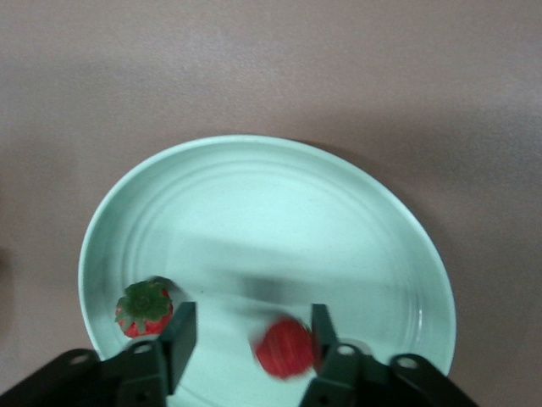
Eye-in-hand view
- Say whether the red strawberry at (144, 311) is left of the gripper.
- Yes.
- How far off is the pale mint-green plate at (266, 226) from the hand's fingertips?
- Estimated at 5.4 cm.
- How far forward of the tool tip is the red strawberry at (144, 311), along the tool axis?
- 1.6 cm from the fingertips.
